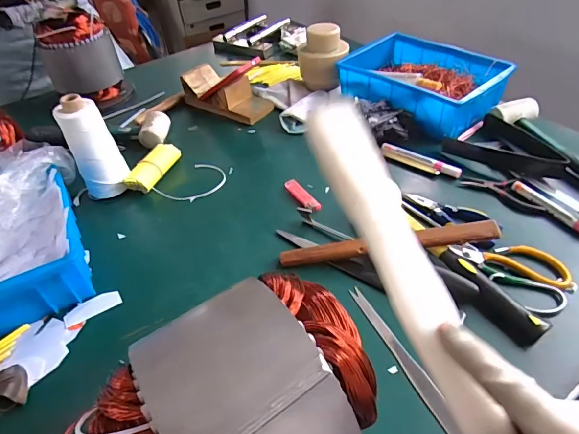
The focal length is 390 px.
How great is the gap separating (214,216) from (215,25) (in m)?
2.225

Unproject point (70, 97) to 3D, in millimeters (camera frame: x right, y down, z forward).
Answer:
(-332, -182, 592)

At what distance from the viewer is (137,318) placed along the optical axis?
1.625 ft

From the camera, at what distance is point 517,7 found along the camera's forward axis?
1399 mm

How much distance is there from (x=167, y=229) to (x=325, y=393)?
1.416 ft

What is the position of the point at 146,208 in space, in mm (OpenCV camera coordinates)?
(-240, -14, 657)

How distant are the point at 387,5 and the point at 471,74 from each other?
125.7cm

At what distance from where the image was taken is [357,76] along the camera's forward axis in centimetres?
79.8

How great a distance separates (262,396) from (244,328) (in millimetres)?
42

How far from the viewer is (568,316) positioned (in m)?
0.525

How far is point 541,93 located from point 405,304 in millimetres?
1670

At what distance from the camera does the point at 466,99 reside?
67.8 cm

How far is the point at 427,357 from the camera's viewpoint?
0.232m

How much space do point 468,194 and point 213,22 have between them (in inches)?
90.43

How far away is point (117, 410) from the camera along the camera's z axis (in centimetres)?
24.4

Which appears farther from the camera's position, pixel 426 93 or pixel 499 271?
pixel 426 93

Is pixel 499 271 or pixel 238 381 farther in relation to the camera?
pixel 499 271

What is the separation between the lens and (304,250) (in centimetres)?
53.4

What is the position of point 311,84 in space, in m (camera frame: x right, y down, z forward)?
(0.049, -0.302, 0.892)

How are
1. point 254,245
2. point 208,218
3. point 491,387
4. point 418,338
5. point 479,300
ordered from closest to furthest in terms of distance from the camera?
point 491,387
point 418,338
point 479,300
point 254,245
point 208,218

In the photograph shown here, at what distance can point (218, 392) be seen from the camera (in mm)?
228

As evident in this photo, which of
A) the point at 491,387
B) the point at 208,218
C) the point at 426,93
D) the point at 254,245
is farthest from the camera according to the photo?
the point at 426,93

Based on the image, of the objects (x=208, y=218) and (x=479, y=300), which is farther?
(x=208, y=218)
